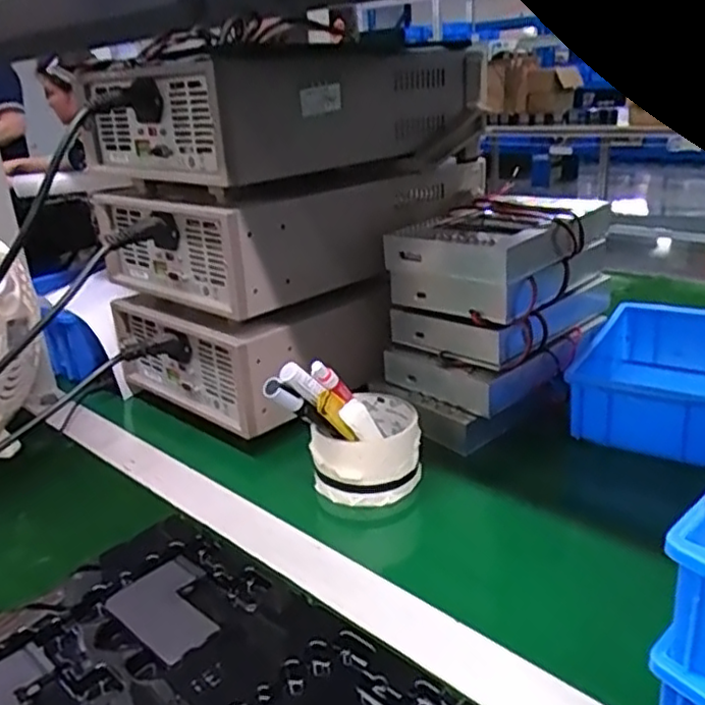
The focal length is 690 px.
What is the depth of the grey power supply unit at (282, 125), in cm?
66.7
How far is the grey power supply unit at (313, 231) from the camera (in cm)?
69.0
